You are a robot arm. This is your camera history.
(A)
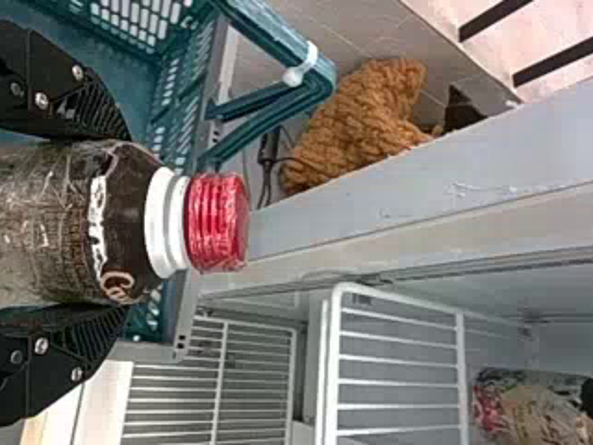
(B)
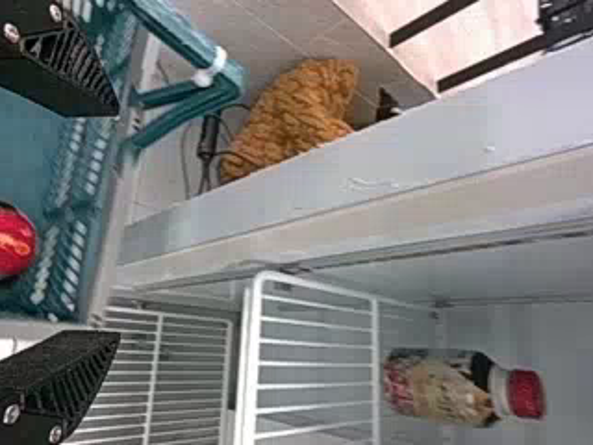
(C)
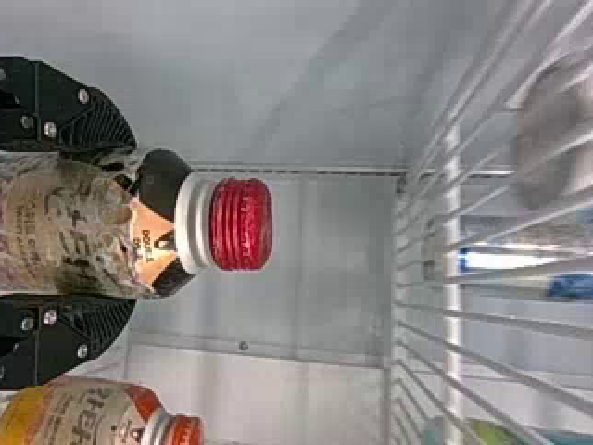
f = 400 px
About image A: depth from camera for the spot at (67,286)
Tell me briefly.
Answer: That's 13.9 cm.
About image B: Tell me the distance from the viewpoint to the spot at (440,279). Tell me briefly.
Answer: 36.0 cm, roughly.
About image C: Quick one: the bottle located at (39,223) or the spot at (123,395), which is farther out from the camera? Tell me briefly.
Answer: The spot at (123,395), by depth.
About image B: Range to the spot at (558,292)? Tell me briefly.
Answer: Approximately 41.1 cm.
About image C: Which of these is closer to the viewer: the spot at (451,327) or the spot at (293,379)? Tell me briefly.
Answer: The spot at (451,327) is the nearer one.
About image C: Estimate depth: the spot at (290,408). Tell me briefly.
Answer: About 39.0 cm.
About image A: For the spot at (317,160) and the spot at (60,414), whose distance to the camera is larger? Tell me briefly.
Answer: It's the spot at (317,160).
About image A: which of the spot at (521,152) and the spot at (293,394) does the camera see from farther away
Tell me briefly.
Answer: My answer is the spot at (293,394).
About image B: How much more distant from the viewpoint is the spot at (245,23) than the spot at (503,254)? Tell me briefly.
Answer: 77.0 cm more distance.
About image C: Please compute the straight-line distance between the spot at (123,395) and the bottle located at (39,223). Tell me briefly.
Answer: About 17.2 cm apart.
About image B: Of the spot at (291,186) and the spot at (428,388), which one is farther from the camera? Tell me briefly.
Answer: The spot at (428,388), it's more distant.
